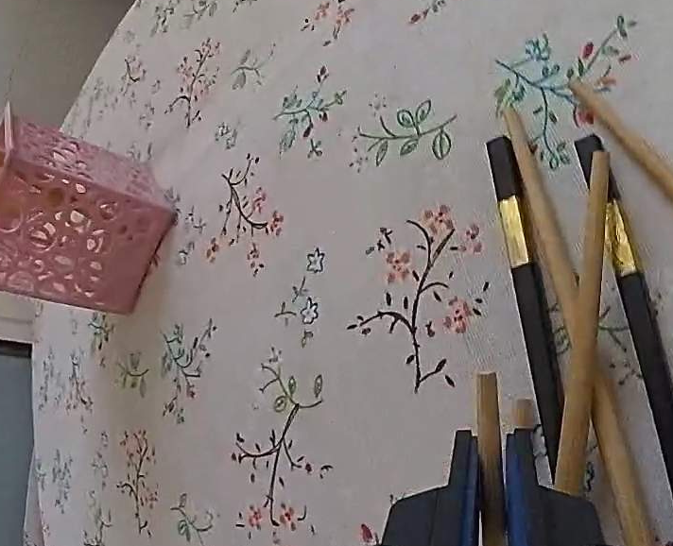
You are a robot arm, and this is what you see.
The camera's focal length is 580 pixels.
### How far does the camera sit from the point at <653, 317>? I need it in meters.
~0.126 meters.

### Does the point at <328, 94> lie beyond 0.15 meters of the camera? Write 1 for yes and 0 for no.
1

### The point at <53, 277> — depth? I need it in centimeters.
~28.1 centimeters.

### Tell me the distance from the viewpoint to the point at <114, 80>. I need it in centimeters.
~42.3 centimeters.

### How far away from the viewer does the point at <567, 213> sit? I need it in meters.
~0.149 meters.

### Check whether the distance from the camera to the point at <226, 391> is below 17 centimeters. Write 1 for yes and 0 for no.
0

